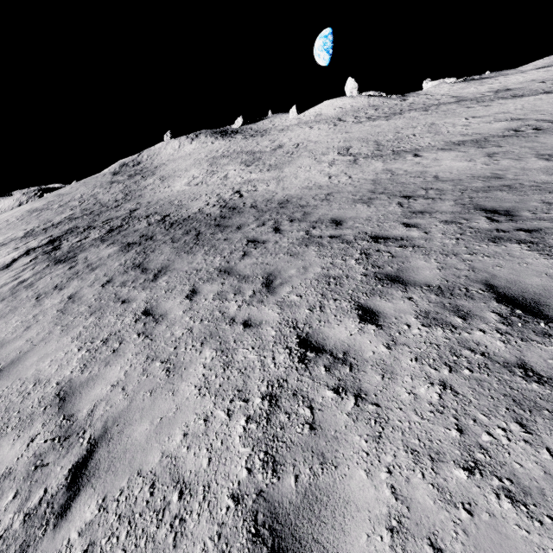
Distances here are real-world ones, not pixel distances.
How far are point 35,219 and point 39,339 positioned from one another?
116 ft

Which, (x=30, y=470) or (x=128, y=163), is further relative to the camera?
(x=128, y=163)

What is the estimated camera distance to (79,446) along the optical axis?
348 cm

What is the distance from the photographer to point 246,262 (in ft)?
24.8

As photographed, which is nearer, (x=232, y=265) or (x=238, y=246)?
(x=232, y=265)

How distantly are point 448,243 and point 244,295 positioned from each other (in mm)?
4437

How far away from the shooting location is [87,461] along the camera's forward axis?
324cm

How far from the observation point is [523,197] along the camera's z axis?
7297mm

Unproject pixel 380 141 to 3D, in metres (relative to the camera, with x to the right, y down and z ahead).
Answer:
(8.55, -11.10, 22.70)

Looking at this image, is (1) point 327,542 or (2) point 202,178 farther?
(2) point 202,178

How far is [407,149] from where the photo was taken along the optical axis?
59.9 feet

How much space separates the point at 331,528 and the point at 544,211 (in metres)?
7.71

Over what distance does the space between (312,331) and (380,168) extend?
14.4 metres

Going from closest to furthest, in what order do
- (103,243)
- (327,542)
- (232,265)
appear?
1. (327,542)
2. (232,265)
3. (103,243)

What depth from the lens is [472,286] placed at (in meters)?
4.30

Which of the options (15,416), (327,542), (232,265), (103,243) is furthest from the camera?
(103,243)

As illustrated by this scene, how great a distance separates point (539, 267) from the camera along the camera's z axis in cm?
433

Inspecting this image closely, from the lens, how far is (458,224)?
6602 millimetres

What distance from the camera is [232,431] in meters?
3.07

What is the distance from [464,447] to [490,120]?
24.2m

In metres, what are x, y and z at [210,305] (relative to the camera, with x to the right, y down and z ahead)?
(-1.40, 0.62, 5.88)

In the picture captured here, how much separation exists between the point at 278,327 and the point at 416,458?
2.60 meters

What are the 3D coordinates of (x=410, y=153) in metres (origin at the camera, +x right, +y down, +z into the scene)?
(8.34, -7.65, 17.17)
